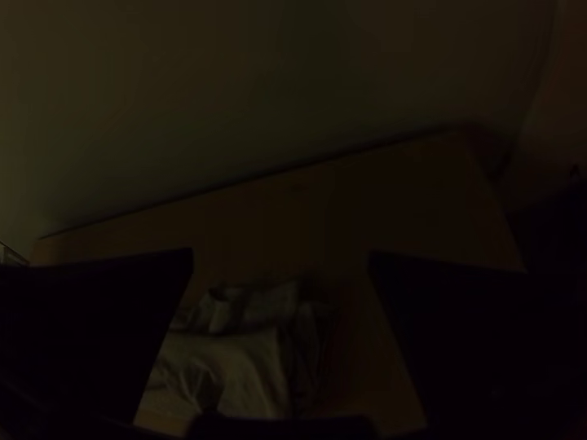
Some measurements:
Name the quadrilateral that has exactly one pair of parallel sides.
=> It is a trapezium, called a trapezoid in American English.
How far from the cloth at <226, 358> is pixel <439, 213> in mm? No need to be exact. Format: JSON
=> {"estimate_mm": 363}
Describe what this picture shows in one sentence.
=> A very dim view shows a crumpled, pale piece of fabric on a brown surface against a plain wall, with dark gripper jaws on either side.
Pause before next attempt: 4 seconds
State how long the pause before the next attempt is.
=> 4 seconds
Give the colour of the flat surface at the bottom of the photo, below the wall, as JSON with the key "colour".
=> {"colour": "brown"}
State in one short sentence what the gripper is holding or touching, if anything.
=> The gripper doesn't appear to be holding anything.
